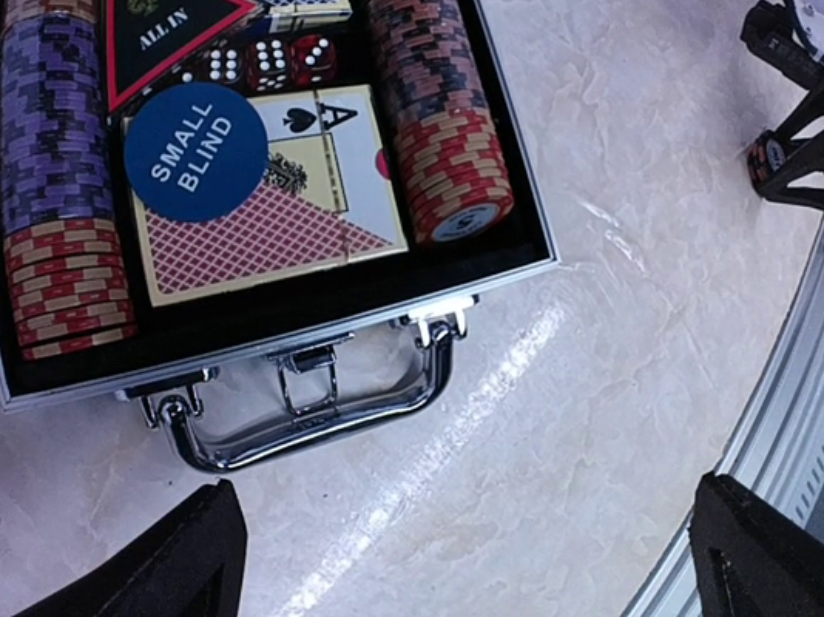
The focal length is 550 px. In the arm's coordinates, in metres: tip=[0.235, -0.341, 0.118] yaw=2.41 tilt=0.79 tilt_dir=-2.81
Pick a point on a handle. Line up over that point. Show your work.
Handle: at (297, 431)
Where the gripper would land: (333, 443)
Gap right in the image ≈ -0.015 m
Gap up in the image ≈ 0.006 m
Image right, in the arm's axes = (cos(yaw), sin(yaw)) = (cos(2.41), sin(2.41)) = (-0.744, 0.668)
Image up, in the arm's axes = (-sin(yaw), cos(yaw)) = (-0.668, -0.744)
Move = gap right * image right + gap up * image up = -0.015 * (-0.744, 0.668) + 0.006 * (-0.668, -0.744) = (0.007, -0.014) m
New position = tip + move = (0.235, -0.341) + (0.007, -0.014) = (0.242, -0.355) m
Length of the move = sqrt(0.007^2 + (-0.014)^2) = 0.016 m
Lined up to begin with (within 0.02 m)? 0.016 < 0.02, so yes
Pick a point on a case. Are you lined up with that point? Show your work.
Case: at (290, 323)
Where the gripper would land: (333, 443)
Gap right in the image ≈ -0.020 m
Gap up in the image ≈ 0.044 m
Image right, in the arm's axes = (cos(yaw), sin(yaw)) = (cos(2.41), sin(2.41)) = (-0.744, 0.668)
Image up, in the arm's axes = (-sin(yaw), cos(yaw)) = (-0.668, -0.744)
Move = gap right * image right + gap up * image up = -0.020 * (-0.744, 0.668) + 0.044 * (-0.668, -0.744) = (-0.015, -0.046) m
New position = tip + move = (0.235, -0.341) + (-0.015, -0.046) = (0.220, -0.387) m
Length of the move = sqrt((-0.015)^2 + (-0.046)^2) = 0.048 m
Lined up (within 0.02 m)? 0.048 >= 0.02, so no
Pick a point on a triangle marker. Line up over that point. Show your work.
Triangle marker: at (167, 11)
Where the gripper would land: (333, 443)
Gap right in the image ≈ -0.074 m
Gap up in the image ≈ 0.142 m
Image right, in the arm's axes = (cos(yaw), sin(yaw)) = (cos(2.41), sin(2.41)) = (-0.744, 0.668)
Image up, in the arm's axes = (-sin(yaw), cos(yaw)) = (-0.668, -0.744)
Move = gap right * image right + gap up * image up = -0.074 * (-0.744, 0.668) + 0.142 * (-0.668, -0.744) = (-0.040, -0.155) m
New position = tip + move = (0.235, -0.341) + (-0.040, -0.155) = (0.195, -0.496) m
Length of the move = sqrt((-0.040)^2 + (-0.155)^2) = 0.160 m
Lined up to begin with (within 0.02 m)? 0.160 >= 0.02, so no
